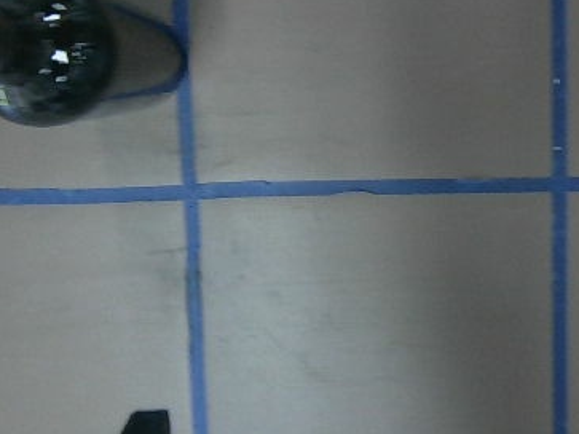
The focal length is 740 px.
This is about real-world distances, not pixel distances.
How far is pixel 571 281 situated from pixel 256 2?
0.901ft

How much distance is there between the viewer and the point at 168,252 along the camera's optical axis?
0.496 m

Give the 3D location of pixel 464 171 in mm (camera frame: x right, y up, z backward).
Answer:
(114, 29, -473)

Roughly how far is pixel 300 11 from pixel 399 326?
0.216 meters

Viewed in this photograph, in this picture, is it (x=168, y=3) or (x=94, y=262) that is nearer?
(x=168, y=3)

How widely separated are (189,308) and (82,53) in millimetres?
229

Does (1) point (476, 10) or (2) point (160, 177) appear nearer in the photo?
(1) point (476, 10)

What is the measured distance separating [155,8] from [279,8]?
0.080 metres

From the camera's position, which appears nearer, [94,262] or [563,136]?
[563,136]

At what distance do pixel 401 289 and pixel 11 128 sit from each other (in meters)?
0.275

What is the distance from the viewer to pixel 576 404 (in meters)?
0.493

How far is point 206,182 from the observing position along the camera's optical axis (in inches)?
19.15

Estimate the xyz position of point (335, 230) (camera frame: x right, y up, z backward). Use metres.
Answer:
(0.030, -0.009, -0.485)

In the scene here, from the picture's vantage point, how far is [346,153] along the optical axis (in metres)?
0.476

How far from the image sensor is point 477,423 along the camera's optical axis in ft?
1.641

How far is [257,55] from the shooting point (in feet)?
1.542

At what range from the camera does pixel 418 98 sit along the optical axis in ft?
1.532

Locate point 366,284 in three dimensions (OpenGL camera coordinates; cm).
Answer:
(5.1, -4.5, -49.0)

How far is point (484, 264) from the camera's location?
0.482m

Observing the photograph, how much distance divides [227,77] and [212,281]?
0.135m

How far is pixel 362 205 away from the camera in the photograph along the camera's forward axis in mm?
481
